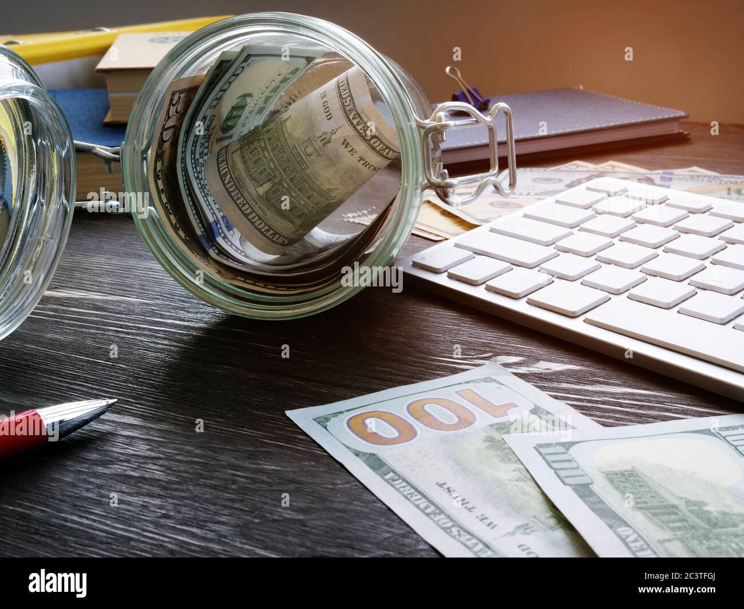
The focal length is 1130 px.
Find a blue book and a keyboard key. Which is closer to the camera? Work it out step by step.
Blue book: pixel (91, 131), depth: about 50.4 cm
Keyboard key: pixel (505, 248), depth: about 41.1 cm
Depths: 41.1 < 50.4
Closer: keyboard key
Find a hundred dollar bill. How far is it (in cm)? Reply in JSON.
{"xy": [454, 460], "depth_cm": 30.8}
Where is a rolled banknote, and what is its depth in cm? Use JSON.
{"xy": [302, 162], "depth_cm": 36.7}
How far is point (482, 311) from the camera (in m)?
0.385
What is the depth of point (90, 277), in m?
0.423
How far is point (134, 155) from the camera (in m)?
0.357
